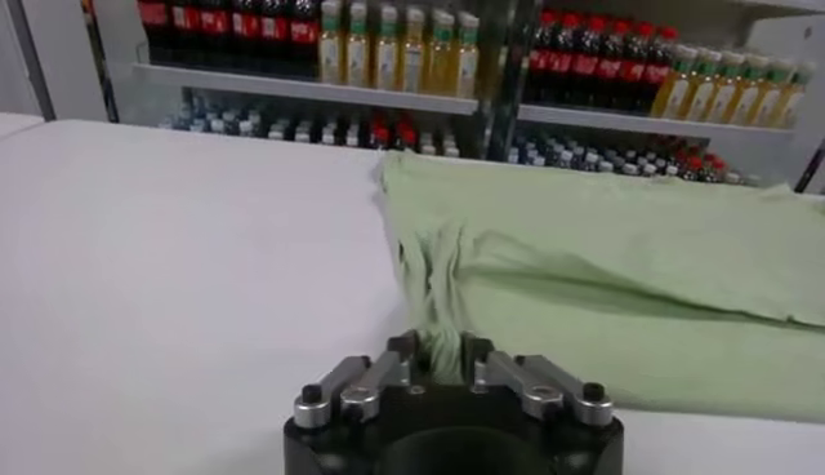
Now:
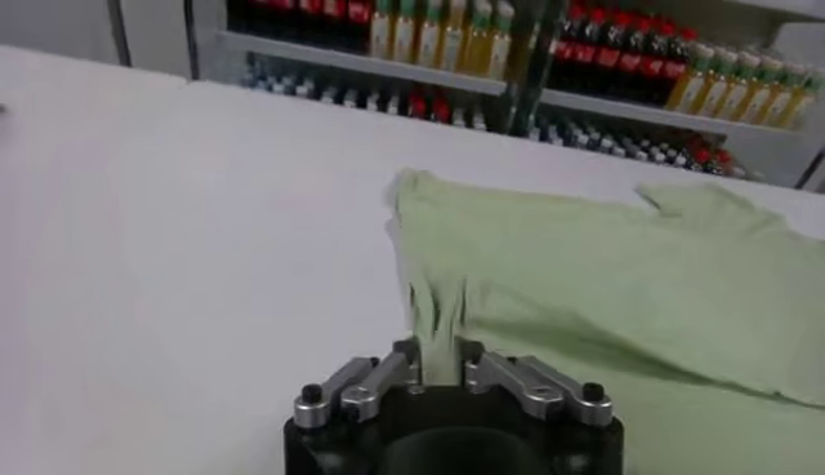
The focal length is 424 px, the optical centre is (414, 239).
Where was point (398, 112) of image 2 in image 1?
[359, 143]
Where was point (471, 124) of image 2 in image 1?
[441, 150]
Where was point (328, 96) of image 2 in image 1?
[276, 130]
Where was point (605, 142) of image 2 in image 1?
[590, 157]
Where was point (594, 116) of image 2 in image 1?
[575, 130]
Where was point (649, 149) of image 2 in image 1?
[635, 160]
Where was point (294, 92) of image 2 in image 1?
[237, 128]
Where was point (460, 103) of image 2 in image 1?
[428, 128]
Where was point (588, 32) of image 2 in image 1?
[562, 39]
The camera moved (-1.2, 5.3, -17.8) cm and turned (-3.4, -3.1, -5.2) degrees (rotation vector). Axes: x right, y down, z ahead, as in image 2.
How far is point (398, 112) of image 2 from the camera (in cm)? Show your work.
In image 1: (359, 143)
Lens distortion: small
With the camera's turn undone = (359, 143) rotated by (3.4, 3.1, 5.2) degrees = (392, 113)
Shift in x = 392 - 398 = -6 px, too small to triangulate
Estimated depth ≈ 139.4 cm
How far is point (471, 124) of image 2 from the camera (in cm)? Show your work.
In image 1: (441, 150)
Lens distortion: small
With the camera's turn undone = (441, 150) rotated by (3.4, 3.1, 5.2) degrees = (474, 127)
Shift in x = 474 - 471 = 3 px, too small to triangulate
Estimated depth ≈ 144.3 cm
